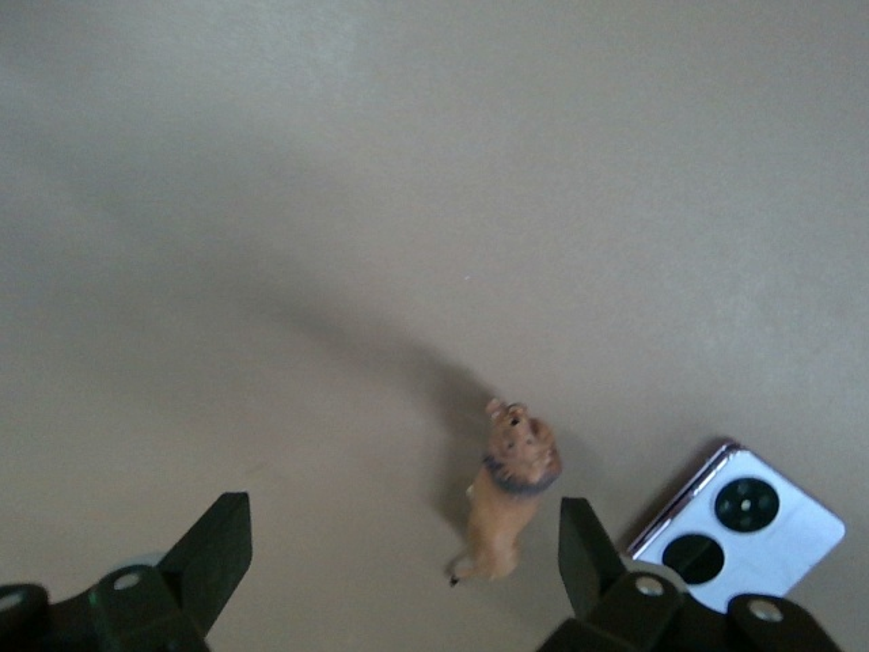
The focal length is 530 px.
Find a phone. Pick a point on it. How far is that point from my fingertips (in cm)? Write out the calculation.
Where the fingertips would meet: pixel (405, 530), depth: about 16.4 cm
Phone: pixel (740, 530), depth: about 26.9 cm
Ahead = object depth - fingertip depth = 26.9 - 16.4 = 10.5 cm
Right of the fingertips: about 16.6 cm
Down from the fingertips: about 4.0 cm
Straight-line distance = sqrt(ahead^2 + right^2 + down^2) = sqrt(10.5^2 + 16.6^2 + 4.0^2) = 20.0 cm
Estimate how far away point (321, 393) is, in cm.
28.6
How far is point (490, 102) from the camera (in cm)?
25.2
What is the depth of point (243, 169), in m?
0.269
